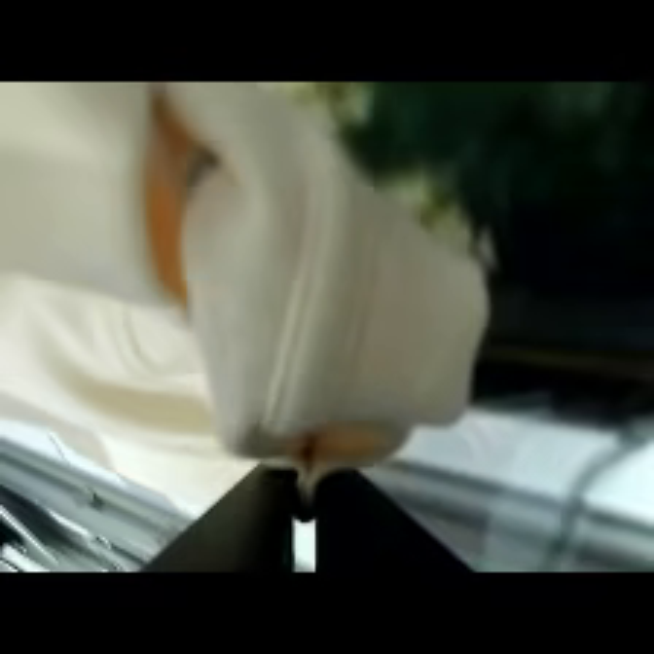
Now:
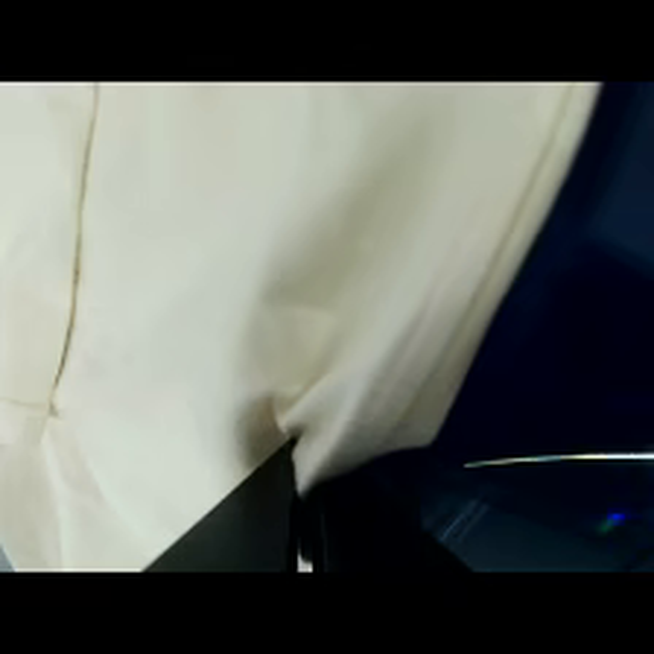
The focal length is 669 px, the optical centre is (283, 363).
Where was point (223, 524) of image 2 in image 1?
on the gripper
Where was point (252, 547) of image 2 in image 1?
on the gripper
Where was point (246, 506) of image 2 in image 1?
on the gripper
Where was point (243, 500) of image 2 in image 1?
on the gripper
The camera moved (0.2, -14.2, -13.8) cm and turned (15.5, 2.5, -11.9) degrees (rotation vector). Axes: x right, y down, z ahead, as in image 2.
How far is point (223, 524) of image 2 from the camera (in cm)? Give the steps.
Match in image 1: it moves with the camera, so can't triangulate
Depth ≈ 14.3 cm
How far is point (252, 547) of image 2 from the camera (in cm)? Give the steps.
Match in image 1: it moves with the camera, so can't triangulate
Depth ≈ 13.4 cm
